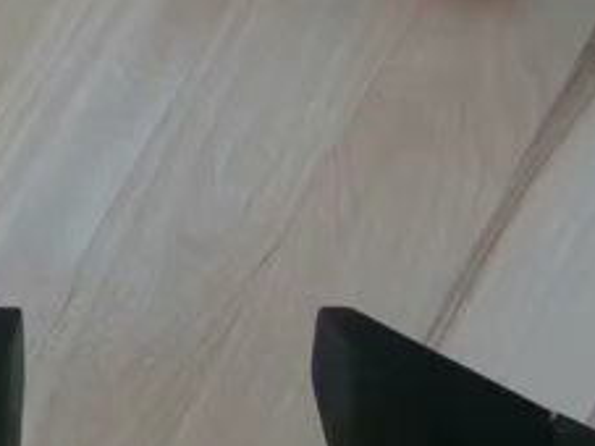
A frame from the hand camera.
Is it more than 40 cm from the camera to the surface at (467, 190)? nope
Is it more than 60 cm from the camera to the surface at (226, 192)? nope
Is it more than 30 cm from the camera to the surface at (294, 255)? nope
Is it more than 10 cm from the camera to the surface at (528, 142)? yep
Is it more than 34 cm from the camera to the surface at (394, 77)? nope
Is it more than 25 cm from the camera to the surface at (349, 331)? nope
